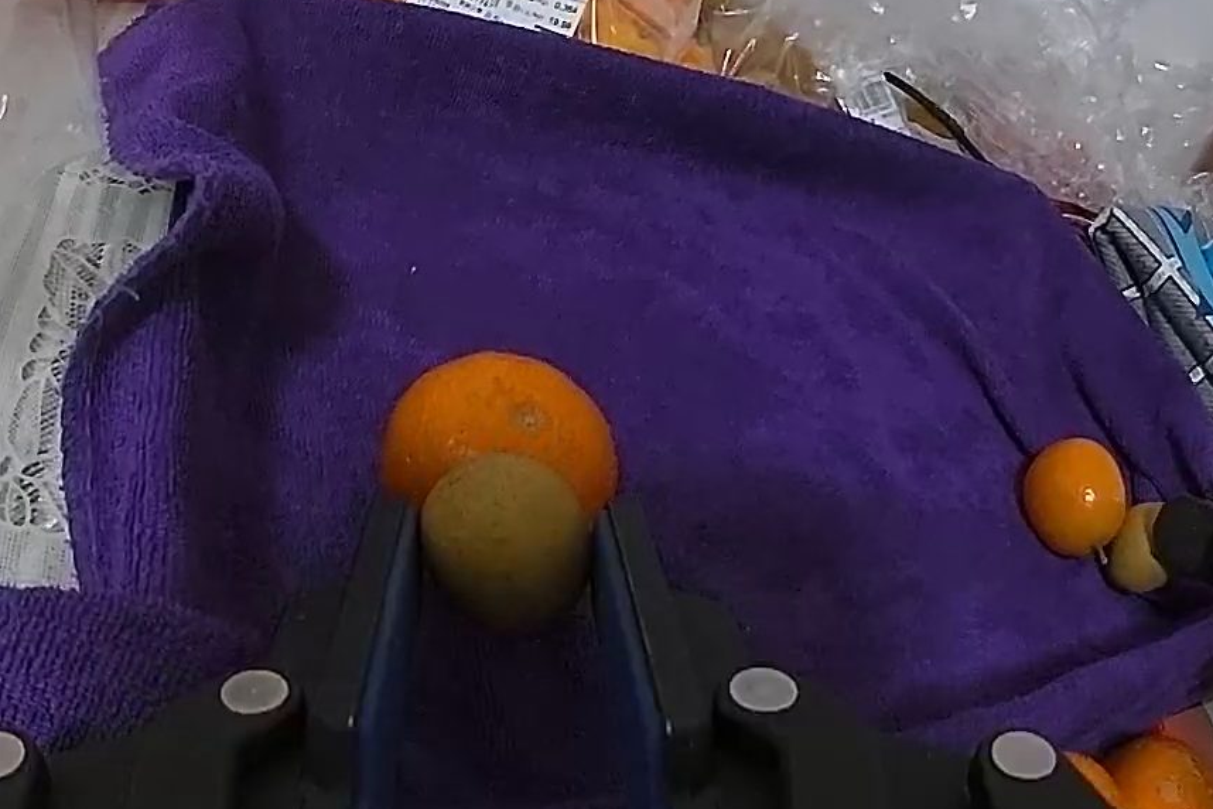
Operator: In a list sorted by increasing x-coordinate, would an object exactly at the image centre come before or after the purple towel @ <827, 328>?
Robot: before
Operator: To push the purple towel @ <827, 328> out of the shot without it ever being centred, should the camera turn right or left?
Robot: left
